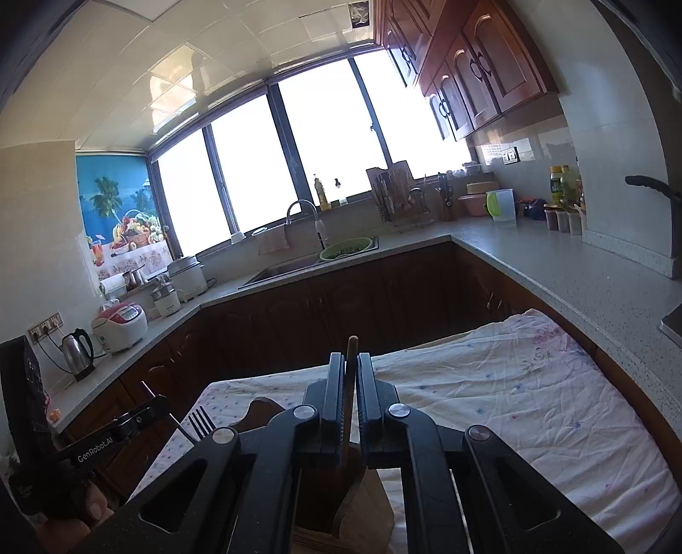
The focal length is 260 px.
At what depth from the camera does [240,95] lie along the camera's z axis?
155.1cm

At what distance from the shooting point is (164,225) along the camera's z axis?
1.938 m

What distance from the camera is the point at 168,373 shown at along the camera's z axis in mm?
1030

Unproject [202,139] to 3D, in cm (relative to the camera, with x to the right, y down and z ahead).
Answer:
(-124.6, -131.8, 173.5)

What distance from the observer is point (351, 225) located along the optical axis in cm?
167.4

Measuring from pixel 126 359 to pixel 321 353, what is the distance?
101.6 centimetres

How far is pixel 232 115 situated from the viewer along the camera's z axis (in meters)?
1.670

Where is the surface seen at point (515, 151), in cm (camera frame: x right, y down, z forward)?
(93.0, -77.8, 107.3)

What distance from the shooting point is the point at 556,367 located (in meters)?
0.296

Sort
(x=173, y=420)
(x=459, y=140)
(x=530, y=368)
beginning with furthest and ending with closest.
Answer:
(x=459, y=140) → (x=530, y=368) → (x=173, y=420)

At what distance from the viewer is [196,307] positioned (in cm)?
135.4

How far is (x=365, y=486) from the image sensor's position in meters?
0.140

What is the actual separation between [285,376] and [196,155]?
220.0 cm

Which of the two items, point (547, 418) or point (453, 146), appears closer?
point (547, 418)

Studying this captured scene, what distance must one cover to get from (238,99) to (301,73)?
1.811ft

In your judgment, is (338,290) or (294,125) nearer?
(338,290)

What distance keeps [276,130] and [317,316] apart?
1.471 metres
